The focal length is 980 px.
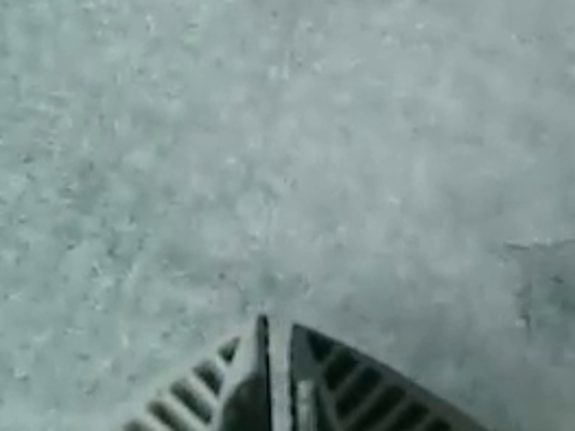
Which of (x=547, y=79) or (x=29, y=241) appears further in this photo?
(x=547, y=79)

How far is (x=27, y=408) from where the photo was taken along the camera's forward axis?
0.633 feet

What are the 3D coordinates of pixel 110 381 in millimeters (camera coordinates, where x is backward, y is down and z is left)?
(-196, 32, 34)

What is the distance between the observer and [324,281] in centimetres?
20.7

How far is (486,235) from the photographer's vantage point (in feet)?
0.706

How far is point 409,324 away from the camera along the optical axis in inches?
8.16

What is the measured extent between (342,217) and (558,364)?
56 mm

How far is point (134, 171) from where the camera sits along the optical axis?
0.683 feet

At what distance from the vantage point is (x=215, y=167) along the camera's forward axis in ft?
0.692

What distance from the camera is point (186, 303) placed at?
20.2cm

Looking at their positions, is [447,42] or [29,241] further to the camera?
[447,42]

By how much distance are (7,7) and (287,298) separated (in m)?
0.086

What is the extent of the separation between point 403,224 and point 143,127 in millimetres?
59

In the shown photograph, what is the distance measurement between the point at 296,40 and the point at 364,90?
1.9 cm

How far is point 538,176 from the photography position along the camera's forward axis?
0.221 metres

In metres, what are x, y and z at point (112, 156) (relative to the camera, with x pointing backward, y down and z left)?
(-0.208, -0.012, 0.036)

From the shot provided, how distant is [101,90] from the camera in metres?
0.212

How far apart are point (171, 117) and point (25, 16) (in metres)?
0.038

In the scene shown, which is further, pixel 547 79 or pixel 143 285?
pixel 547 79

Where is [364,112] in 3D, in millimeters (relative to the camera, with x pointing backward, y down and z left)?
(-219, -23, -17)

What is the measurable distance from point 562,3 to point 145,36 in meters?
0.100
